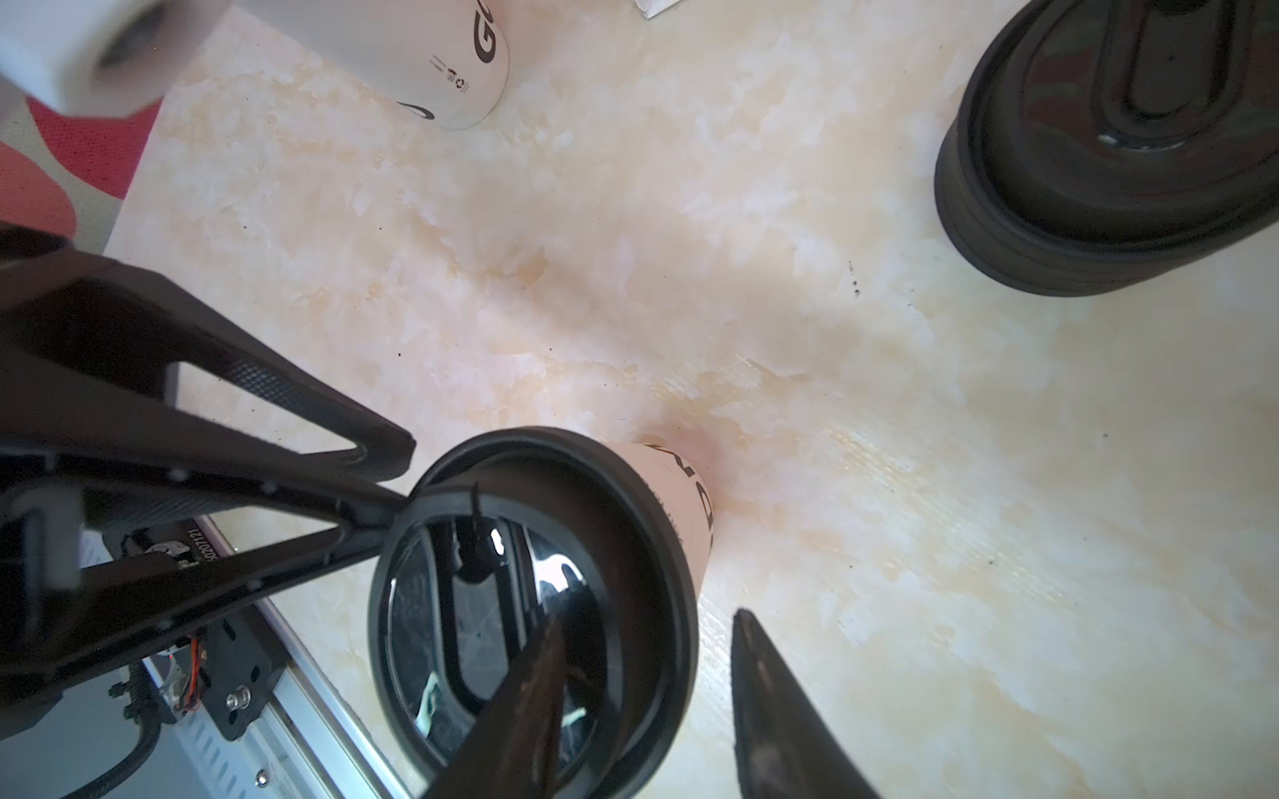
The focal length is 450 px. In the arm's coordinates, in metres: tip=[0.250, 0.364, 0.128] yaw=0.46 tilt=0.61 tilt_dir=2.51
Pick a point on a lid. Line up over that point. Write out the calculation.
Lid: at (623, 527)
Going straight down, the gripper lands at: (644, 641)
Error right in the image ~ -0.005 m
Error up in the image ~ 0.022 m
Image right, in the arm's axes = (cos(yaw), sin(yaw)) = (cos(0.46), sin(0.46)) = (0.896, 0.444)
Image up, in the arm's axes = (-sin(yaw), cos(yaw)) = (-0.444, 0.896)
Move = error right * image right + error up * image up = -0.005 * (0.896, 0.444) + 0.022 * (-0.444, 0.896) = (-0.014, 0.017) m
Target = tip + move = (0.250, 0.364) + (-0.014, 0.017) = (0.236, 0.381) m
Length of the move = sqrt((-0.014)**2 + 0.017**2) = 0.022 m
Lined up before the move (within 0.02 m)? 0.022 >= 0.02, so no
